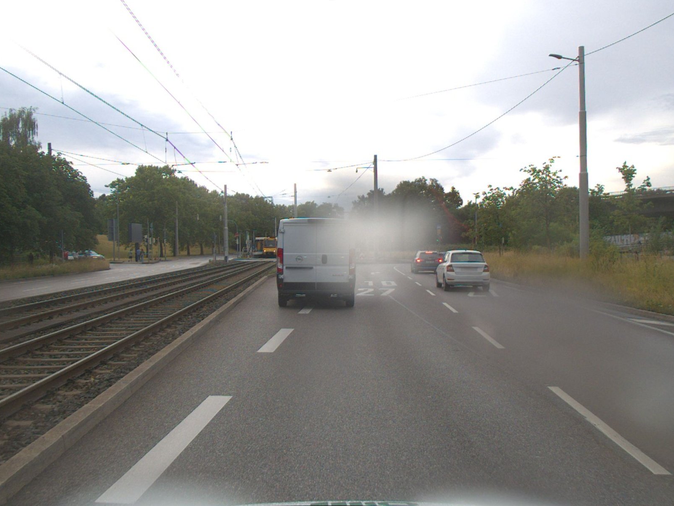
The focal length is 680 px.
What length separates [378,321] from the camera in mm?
13324

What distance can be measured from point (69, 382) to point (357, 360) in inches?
136

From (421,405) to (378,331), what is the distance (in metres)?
5.39

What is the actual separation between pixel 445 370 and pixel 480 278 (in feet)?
53.5

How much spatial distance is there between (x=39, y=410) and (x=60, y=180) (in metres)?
60.5

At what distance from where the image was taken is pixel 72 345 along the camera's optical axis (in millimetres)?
11052

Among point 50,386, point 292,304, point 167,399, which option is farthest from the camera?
point 292,304

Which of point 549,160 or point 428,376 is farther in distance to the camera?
point 549,160

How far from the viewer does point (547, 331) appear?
12.0 m

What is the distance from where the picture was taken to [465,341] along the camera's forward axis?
1067 centimetres

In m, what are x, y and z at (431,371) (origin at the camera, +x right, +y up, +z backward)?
(1.12, -1.34, -8.10)

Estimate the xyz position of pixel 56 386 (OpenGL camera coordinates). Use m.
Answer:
(-3.06, -1.38, -7.39)

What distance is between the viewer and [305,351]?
9.43 m

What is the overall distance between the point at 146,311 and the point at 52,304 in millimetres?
4471

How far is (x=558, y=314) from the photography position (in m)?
15.2

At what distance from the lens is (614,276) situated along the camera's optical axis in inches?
835

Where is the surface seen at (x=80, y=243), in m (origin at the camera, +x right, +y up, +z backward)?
(-23.54, 0.85, -62.06)

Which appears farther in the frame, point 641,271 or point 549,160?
point 549,160

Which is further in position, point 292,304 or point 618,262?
point 618,262

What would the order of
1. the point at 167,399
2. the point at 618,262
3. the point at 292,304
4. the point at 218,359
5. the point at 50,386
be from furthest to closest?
the point at 618,262 > the point at 292,304 > the point at 218,359 > the point at 50,386 > the point at 167,399

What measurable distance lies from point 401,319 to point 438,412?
7.55 m

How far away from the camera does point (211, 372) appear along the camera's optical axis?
801 centimetres

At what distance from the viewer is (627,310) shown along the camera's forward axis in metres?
15.9
